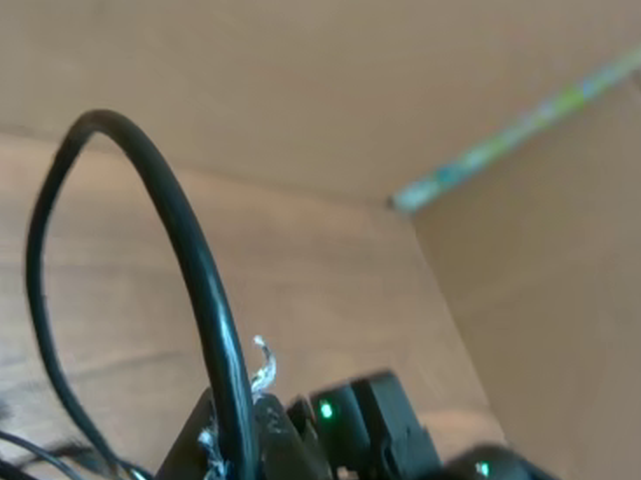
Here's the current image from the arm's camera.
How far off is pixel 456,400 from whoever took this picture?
Approximately 93.5 cm.

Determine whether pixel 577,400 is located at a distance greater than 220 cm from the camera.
no

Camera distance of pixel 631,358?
The camera is 89.9 cm from pixel 631,358.

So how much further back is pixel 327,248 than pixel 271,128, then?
It's 14.1 cm deeper.

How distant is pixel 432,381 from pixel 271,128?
Just about 46.6 cm.

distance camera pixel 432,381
About 91.4 cm.

